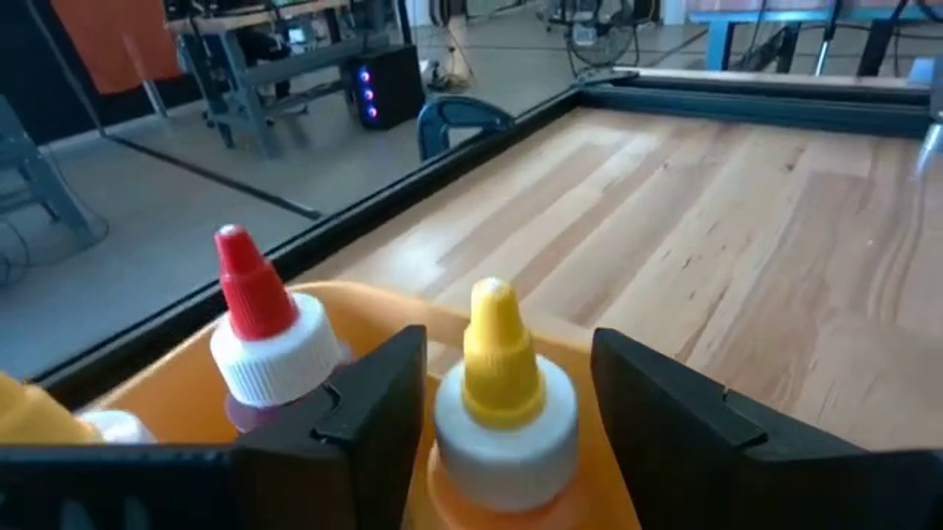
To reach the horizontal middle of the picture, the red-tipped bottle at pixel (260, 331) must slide right.
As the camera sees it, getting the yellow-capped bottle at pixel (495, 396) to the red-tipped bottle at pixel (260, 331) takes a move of 5.3 centimeters to the left, 0.7 centimeters up and 2.8 centimeters forward.
